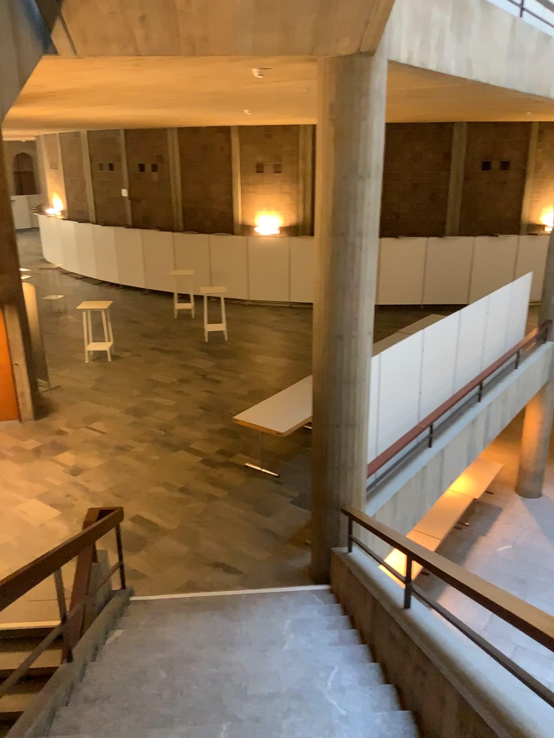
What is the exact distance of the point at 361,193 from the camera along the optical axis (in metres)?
4.75

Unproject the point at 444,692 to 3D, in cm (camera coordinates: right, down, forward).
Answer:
(75, 147, 273)

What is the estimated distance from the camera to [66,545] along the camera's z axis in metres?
3.44

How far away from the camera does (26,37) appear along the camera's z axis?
377 cm

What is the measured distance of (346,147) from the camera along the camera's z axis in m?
4.72

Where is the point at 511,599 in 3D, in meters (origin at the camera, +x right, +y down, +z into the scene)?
(0.83, 0.85, 2.17)

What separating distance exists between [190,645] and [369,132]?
393cm

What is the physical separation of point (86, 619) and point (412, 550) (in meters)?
2.64

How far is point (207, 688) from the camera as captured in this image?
3.62m

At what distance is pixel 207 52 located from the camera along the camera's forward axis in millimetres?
4379

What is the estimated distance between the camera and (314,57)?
14.8 feet

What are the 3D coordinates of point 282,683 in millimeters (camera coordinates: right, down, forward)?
(41, 1921, 3656)

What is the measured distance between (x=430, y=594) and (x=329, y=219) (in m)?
2.88

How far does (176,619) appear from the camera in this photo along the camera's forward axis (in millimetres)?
4820

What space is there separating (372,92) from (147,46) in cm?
164

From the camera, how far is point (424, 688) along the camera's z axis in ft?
9.71
